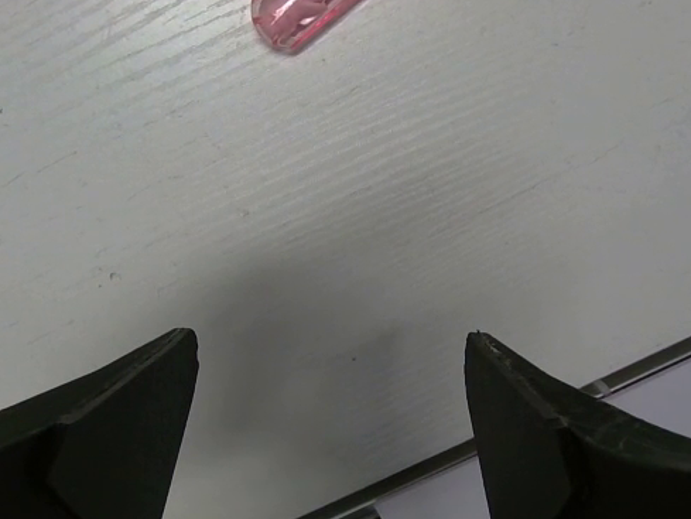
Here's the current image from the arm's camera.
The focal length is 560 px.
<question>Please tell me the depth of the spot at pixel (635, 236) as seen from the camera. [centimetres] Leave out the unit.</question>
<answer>22</answer>
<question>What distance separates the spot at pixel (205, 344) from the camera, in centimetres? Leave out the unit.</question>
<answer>22</answer>
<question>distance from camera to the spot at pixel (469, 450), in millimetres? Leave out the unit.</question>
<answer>244</answer>
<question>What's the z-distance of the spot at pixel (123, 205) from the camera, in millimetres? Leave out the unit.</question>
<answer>202</answer>
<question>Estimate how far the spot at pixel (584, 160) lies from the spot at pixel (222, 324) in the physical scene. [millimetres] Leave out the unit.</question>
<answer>154</answer>
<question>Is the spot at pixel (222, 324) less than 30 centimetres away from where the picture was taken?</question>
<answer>yep</answer>
